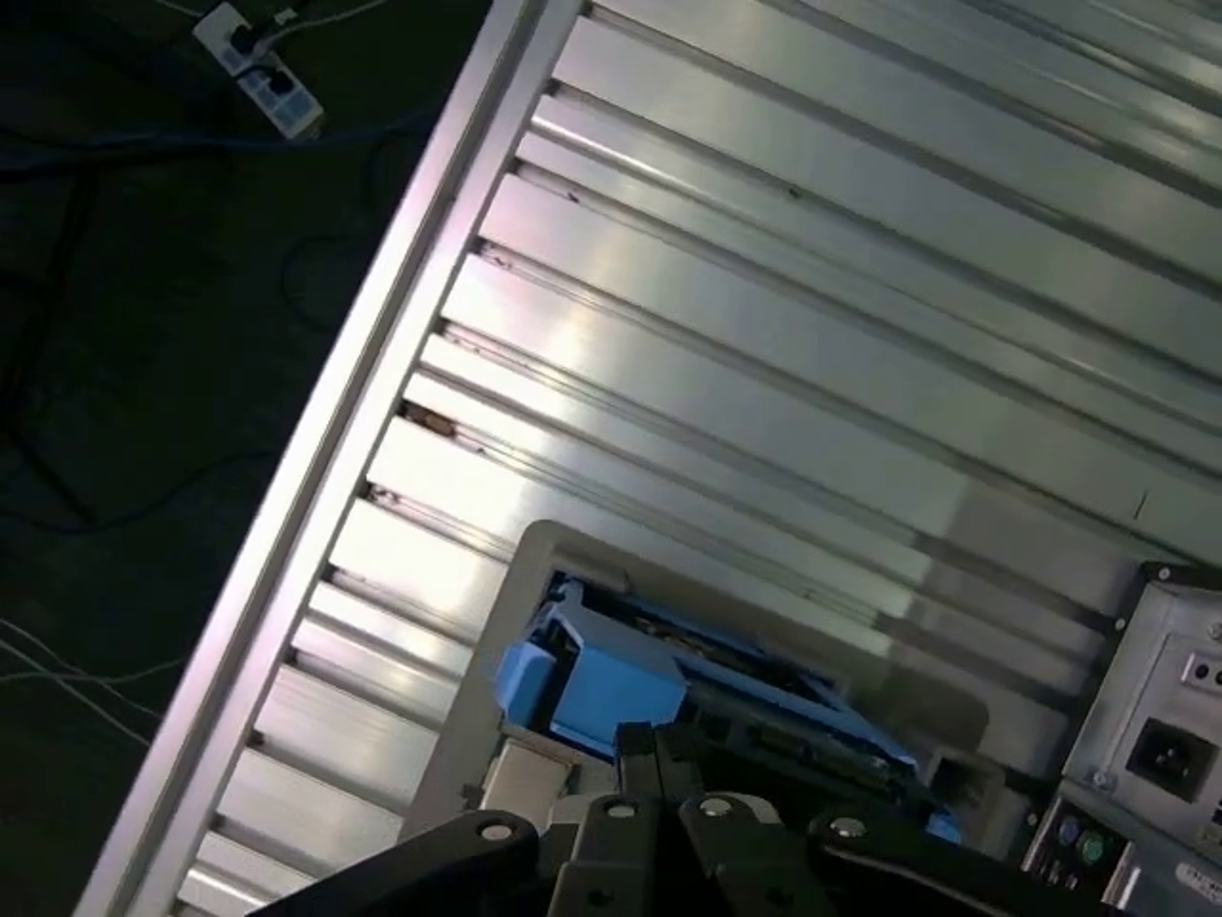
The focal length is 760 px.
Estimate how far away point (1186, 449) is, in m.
0.34
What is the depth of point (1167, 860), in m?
0.26
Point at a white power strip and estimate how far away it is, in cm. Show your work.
Location: (294, 113)
Endpoints: (242, 90), (278, 58)
Size in pixels = sqrt((278 - 242)^2 + (90 - 58)^2) = 48 px
Physical size: about 7.4 cm
Depth = focal length * physical size / size in pixels = 760 * 7.4 / 48 = 117.2 cm
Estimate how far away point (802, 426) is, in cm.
33.9
